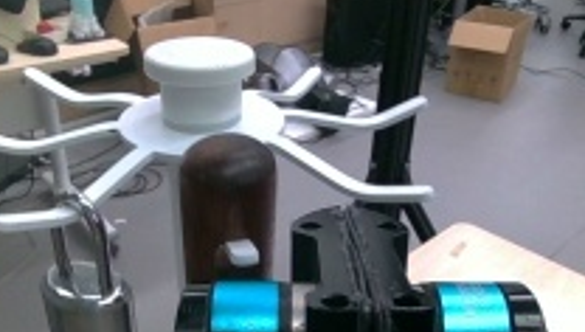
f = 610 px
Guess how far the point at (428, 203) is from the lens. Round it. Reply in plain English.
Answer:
Looks like 2.3 metres.
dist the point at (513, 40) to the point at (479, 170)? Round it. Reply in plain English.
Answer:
Just about 0.9 metres.
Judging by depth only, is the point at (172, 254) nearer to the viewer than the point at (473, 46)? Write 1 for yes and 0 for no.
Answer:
1
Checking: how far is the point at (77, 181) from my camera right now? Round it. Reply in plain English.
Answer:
That's 2.3 metres.
